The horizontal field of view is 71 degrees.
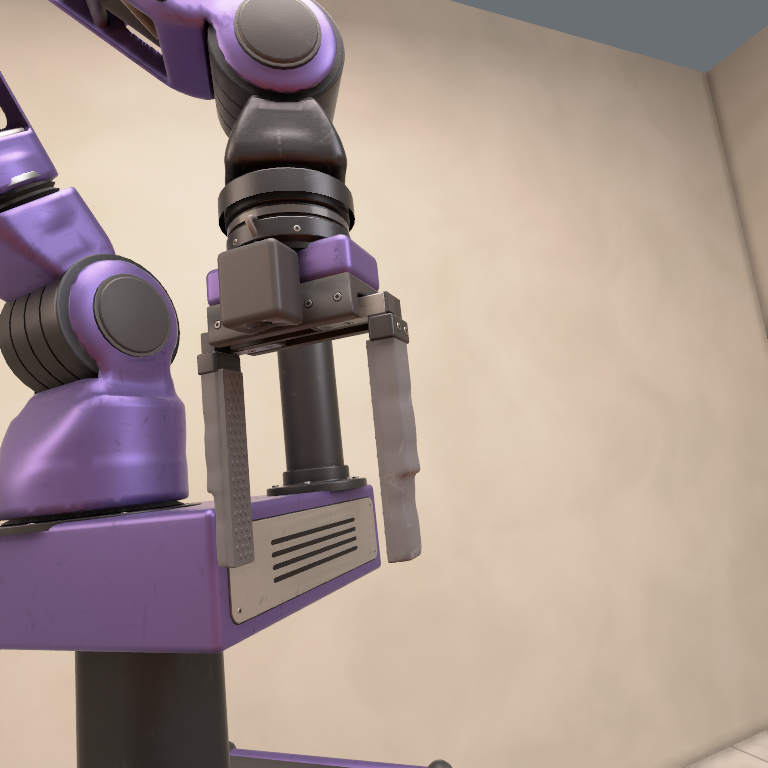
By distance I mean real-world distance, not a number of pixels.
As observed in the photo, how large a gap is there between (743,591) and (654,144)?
1604 mm

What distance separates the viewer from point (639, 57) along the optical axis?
2093 millimetres

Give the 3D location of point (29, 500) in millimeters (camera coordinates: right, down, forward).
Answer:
(-243, 80, 370)

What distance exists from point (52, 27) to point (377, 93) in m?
0.815

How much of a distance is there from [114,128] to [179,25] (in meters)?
1.207

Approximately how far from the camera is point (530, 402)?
5.159 ft

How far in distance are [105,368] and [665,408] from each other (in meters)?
1.785

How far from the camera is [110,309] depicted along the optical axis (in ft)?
1.352

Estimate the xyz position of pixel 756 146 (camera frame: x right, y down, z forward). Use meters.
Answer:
(1.431, -0.912, 2.075)

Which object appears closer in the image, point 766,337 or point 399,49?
point 399,49

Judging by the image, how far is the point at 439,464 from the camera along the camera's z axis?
1419 millimetres

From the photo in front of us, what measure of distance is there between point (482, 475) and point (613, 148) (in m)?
1.308

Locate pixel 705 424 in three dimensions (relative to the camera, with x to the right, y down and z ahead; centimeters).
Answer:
(109.6, 13.8, 184.0)

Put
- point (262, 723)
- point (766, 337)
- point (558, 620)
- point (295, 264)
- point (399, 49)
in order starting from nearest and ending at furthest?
point (295, 264)
point (262, 723)
point (558, 620)
point (399, 49)
point (766, 337)

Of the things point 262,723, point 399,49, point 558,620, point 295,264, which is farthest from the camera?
point 399,49

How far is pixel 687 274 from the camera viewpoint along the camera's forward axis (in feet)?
6.414

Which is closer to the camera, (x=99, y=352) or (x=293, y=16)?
(x=293, y=16)

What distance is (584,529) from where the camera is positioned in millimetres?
1560

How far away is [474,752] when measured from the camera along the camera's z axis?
4.286ft

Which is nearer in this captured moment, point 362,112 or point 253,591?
point 253,591

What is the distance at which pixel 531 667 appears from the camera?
1409mm

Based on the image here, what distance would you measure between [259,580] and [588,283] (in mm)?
1661

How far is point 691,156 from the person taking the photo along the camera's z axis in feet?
6.889
